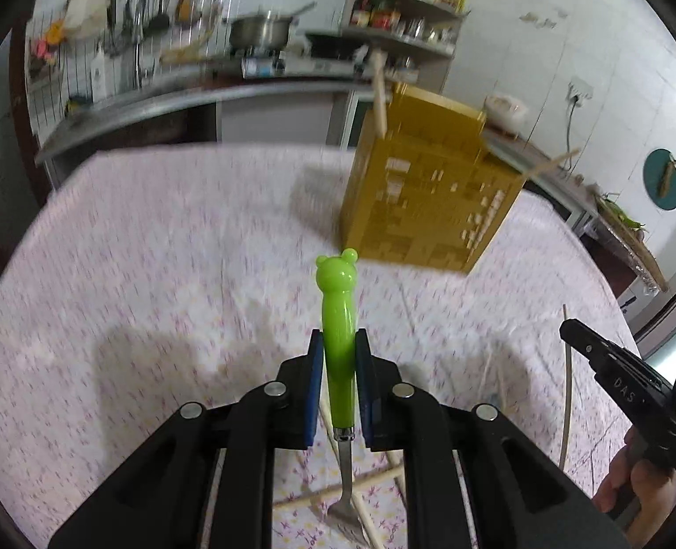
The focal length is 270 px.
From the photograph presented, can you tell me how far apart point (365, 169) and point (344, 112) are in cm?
108.3

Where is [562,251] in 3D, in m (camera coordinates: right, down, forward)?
(0.443, -0.044, 0.403)

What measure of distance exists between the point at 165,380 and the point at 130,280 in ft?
0.348

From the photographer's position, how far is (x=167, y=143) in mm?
715

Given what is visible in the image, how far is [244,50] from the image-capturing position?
74.9 cm

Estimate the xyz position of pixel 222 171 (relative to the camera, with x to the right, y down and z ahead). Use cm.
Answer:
(-15.9, -14.1, 33.5)

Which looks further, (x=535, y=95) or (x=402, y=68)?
(x=402, y=68)

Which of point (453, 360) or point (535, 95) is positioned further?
point (535, 95)

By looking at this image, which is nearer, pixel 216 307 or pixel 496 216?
pixel 216 307

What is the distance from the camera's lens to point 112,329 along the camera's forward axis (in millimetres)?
167

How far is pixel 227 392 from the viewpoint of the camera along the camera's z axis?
167mm

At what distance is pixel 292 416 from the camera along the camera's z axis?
0.067 m

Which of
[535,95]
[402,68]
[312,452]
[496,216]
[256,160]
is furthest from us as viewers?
[402,68]

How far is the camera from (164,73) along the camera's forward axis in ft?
2.627

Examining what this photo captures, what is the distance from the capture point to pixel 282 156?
0.383 m

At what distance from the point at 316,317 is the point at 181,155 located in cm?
35.1

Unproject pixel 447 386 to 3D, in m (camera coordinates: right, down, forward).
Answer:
(0.091, 0.094, 0.201)

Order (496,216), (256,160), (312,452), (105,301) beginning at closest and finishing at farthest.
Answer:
(312,452), (105,301), (496,216), (256,160)

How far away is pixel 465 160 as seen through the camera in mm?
192

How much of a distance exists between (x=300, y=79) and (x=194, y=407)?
1.121 meters

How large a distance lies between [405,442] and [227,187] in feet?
1.089

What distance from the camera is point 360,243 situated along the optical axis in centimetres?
26.1

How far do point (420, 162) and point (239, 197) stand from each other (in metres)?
0.210
